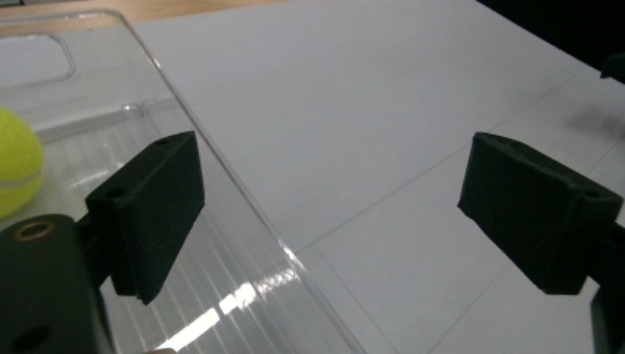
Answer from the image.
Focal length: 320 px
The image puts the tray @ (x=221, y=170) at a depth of 231 millimetres.
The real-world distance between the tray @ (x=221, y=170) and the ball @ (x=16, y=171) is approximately 110 millimetres.
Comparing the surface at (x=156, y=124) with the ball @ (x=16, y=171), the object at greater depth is the surface at (x=156, y=124).
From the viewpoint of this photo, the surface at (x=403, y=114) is 321 millimetres away.
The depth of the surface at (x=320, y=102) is 305 millimetres.
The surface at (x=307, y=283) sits 191 millimetres from the camera.
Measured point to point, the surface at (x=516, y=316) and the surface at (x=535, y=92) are 327 millimetres apart.
